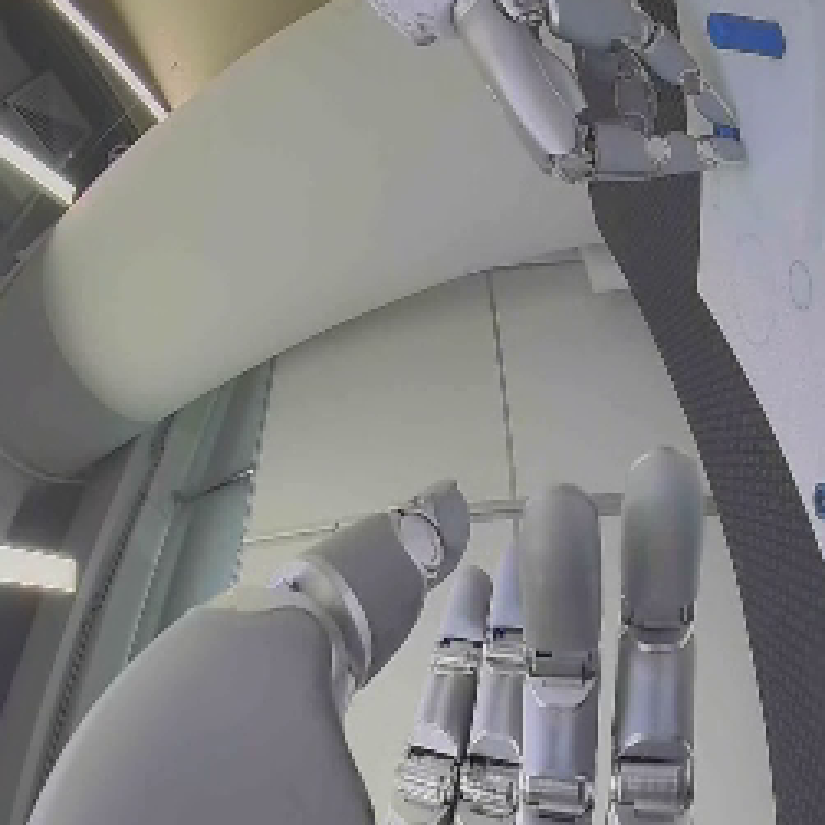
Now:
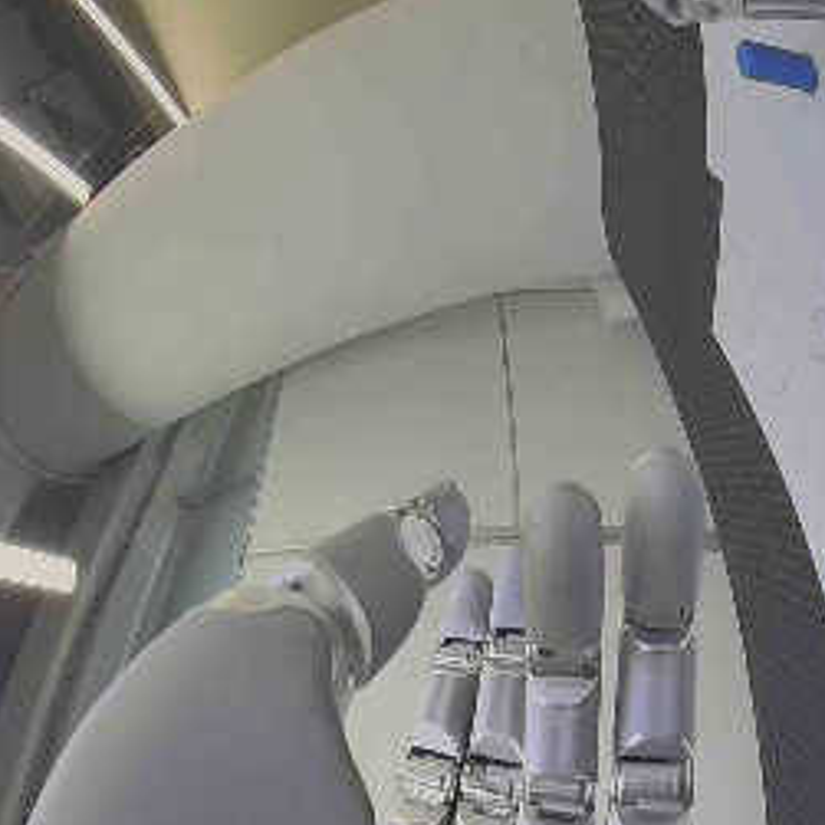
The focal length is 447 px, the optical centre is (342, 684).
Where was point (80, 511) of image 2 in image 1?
[76, 510]
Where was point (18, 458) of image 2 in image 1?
[12, 462]
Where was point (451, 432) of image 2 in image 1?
[445, 411]
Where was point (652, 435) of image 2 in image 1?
[646, 416]
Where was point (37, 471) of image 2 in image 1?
[32, 474]
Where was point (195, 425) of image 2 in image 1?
[188, 418]
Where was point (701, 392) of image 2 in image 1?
[689, 353]
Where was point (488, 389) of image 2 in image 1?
[479, 367]
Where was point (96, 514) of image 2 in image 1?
[93, 512]
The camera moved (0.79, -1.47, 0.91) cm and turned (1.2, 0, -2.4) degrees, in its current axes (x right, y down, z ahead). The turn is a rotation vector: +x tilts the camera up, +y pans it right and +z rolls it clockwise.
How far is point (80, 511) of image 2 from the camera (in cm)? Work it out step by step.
Same point in image 1: (76, 510)
Lens distortion: too large to triangulate
Depth ≈ 199.6 cm
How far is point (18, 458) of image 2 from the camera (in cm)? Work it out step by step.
Same point in image 1: (12, 462)
Lens distortion: too large to triangulate
Depth ≈ 157.7 cm
